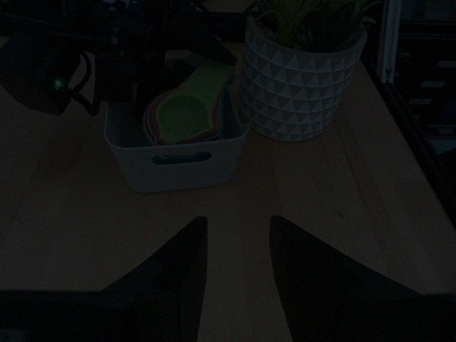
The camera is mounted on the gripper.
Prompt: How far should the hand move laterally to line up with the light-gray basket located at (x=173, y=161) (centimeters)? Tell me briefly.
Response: Something like 5 cm to the left.

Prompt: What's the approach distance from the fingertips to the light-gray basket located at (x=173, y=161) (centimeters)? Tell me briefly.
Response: 20 cm more.

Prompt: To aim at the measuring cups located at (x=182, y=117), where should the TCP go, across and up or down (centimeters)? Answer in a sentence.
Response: Go 4 cm to the left and 0 cm up.

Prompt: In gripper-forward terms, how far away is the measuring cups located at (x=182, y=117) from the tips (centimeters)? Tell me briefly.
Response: 22 cm along the approach axis.

